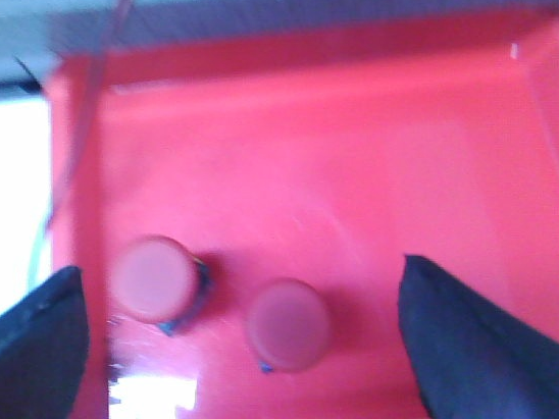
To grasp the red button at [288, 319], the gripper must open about 3.5 centimetres.
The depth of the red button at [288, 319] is 21.5 centimetres.
